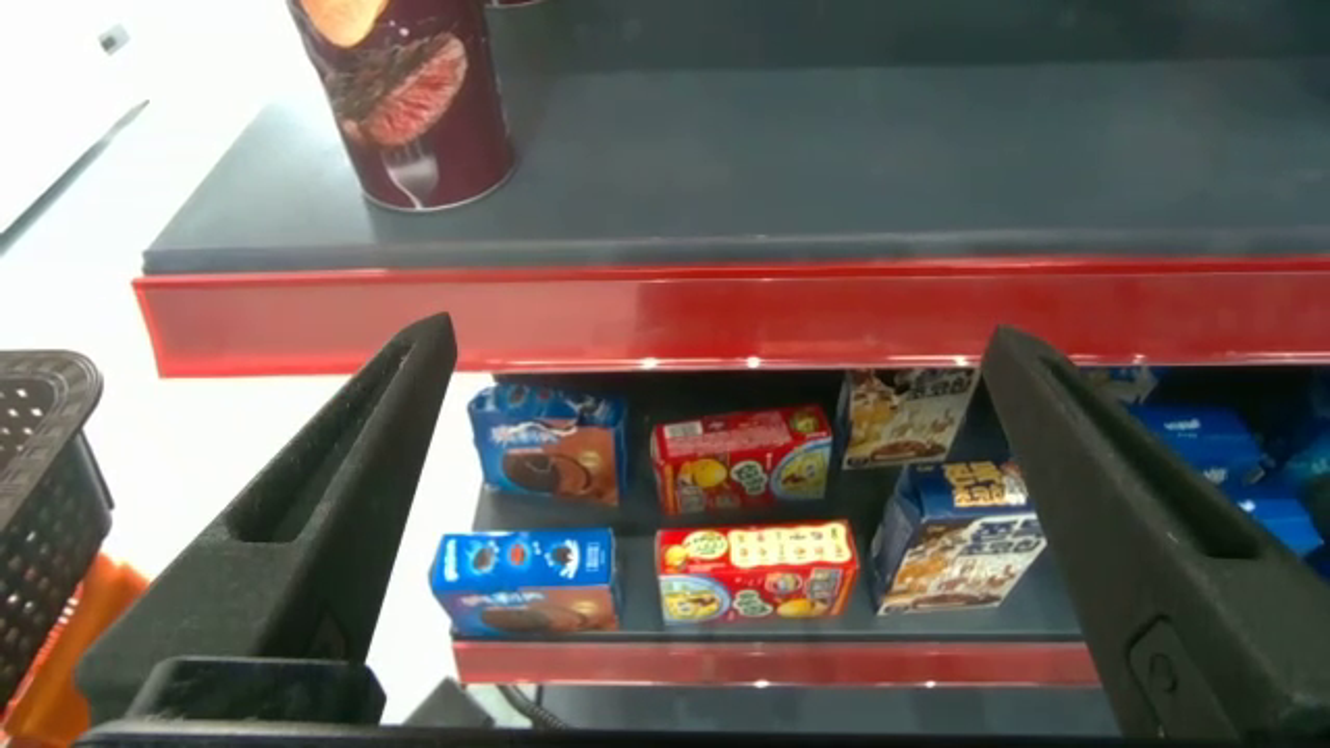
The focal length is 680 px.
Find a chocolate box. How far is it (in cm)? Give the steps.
Pixel: (520, 582)
Edges: (433, 586), (614, 580)
Size in the image = √((614 − 433)² + (586 − 580)²) = 181 px
Real size ≈ 12.5 cm
Distance = focal length × real size / size in the image = 680 × 12.5 / 181 = 47.0 cm
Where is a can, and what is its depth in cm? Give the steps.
Pixel: (400, 50)
Edges: (332, 111), (495, 78)
Size in the image = √((495 − 332)² + (111 − 78)²) = 166 px
Real size ≈ 5.8 cm
Distance = focal length × real size / size in the image = 680 × 5.8 / 166 = 23.8 cm
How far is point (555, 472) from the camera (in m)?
0.581
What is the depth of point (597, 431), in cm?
55.1
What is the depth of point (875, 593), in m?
0.524
